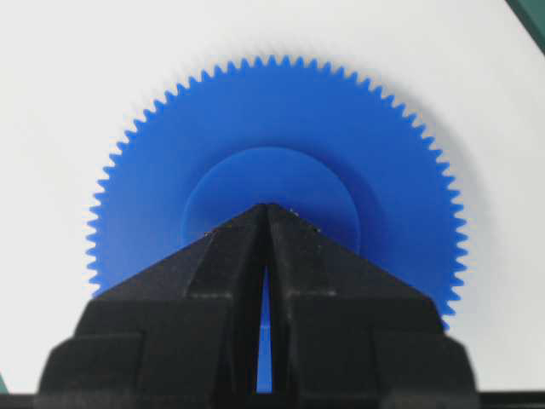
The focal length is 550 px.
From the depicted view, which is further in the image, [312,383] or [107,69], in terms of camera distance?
[107,69]

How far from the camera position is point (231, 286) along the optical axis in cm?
8.8

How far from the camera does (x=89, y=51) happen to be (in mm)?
201

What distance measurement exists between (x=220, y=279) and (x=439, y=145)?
0.114 meters

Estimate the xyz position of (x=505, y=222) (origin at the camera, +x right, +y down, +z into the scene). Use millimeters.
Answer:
(77, 3, 181)

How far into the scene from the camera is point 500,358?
0.181m

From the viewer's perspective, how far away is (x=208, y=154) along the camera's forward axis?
0.552 feet

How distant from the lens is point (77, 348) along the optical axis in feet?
0.223

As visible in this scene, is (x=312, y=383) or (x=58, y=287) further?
(x=58, y=287)

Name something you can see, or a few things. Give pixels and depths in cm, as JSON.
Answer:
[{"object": "small gear", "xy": [281, 119], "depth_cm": 16.8}]

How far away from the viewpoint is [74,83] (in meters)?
0.201

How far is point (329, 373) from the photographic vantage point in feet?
0.212

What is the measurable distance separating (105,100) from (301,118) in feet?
0.253

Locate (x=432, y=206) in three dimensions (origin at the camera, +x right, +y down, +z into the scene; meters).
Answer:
(0.049, -0.002, 0.166)

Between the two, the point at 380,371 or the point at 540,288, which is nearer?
the point at 380,371

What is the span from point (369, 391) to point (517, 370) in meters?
0.142

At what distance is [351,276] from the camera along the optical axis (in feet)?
0.296

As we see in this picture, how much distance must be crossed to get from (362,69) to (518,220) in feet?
0.233
